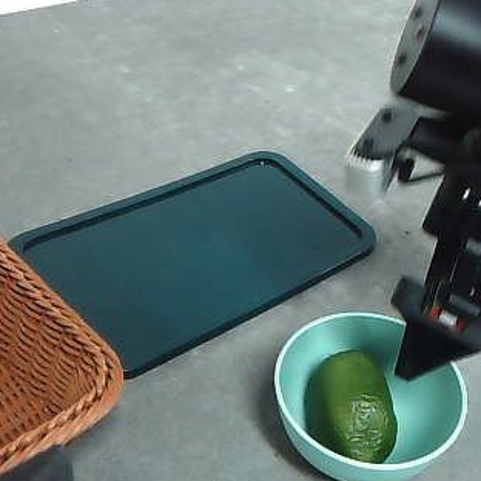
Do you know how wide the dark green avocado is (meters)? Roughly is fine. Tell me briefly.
Around 0.05 metres, I'd say.
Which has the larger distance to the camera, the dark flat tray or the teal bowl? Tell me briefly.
The more distant is the dark flat tray.
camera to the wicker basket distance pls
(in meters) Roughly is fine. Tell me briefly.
About 0.45 metres.
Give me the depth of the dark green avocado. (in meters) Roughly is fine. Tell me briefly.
Its depth is about 0.43 metres.
